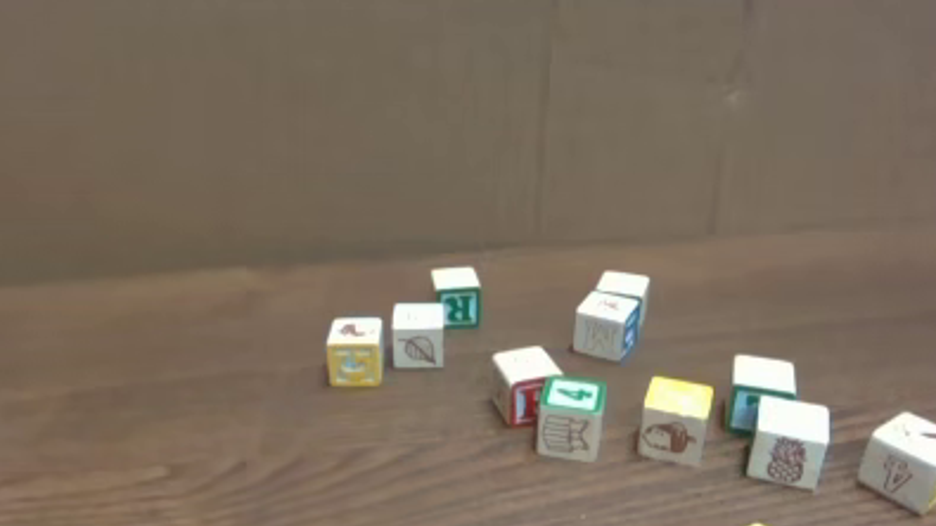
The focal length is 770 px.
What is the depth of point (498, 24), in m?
0.553
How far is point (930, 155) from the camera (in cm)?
62.0
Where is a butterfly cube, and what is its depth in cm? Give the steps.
Position in the image: (915, 453)
Edge pixels: (895, 500), (932, 426)
Size in pixels = sqrt((932 - 895)**2 + (500 - 426)**2) = 83 px
Actual size ~ 3.7 cm
Depth = focal length * actual size / size in pixels = 770 * 3.7 / 83 = 34.3 cm
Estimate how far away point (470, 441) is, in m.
0.403
